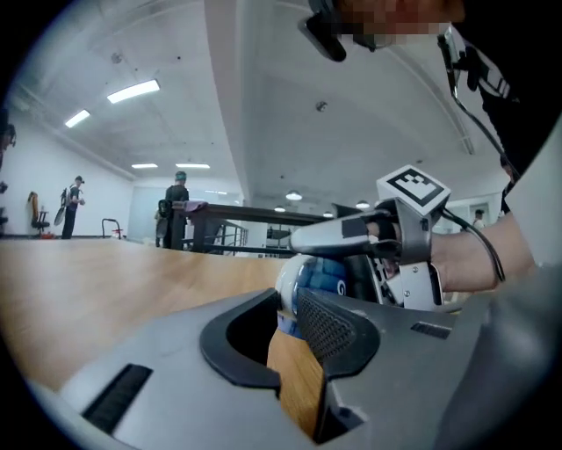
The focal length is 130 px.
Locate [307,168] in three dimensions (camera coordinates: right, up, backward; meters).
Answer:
(0.779, 1.855, -4.165)

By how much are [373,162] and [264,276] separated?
462.8 centimetres

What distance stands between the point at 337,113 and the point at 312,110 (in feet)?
1.784

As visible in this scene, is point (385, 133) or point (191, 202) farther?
point (385, 133)

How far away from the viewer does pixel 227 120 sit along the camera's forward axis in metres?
1.323

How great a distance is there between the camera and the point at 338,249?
114 millimetres

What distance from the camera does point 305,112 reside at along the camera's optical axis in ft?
7.513

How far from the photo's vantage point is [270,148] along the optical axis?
3.394 metres

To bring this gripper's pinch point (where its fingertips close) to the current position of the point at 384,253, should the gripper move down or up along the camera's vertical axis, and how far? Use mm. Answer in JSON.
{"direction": "up", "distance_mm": 25}

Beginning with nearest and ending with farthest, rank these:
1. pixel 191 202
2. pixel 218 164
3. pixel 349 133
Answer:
pixel 191 202, pixel 349 133, pixel 218 164

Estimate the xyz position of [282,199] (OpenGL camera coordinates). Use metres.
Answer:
(-0.088, 1.130, -6.080)

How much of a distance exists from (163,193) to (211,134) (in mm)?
3113

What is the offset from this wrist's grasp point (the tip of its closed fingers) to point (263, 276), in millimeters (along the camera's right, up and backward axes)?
(-68, -102, -267)

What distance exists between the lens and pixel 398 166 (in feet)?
10.938

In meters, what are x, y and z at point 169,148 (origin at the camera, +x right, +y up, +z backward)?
(-3.888, 2.596, -3.309)

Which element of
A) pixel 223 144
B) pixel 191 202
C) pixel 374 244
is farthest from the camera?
pixel 223 144

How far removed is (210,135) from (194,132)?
477 millimetres

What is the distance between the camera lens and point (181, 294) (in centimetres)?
19.2

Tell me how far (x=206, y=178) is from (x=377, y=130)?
5.913 metres

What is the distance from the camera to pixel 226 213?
72.6cm

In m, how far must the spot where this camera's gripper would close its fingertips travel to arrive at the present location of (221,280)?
0.265

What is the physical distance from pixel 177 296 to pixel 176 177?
2.204 meters

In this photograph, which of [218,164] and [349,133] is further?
[218,164]

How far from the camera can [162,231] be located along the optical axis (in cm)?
144.7

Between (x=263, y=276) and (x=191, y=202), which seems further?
(x=191, y=202)

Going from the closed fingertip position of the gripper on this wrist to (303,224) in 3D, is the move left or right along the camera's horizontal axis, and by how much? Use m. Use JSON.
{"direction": "right", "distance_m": 0.115}

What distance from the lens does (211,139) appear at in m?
3.305
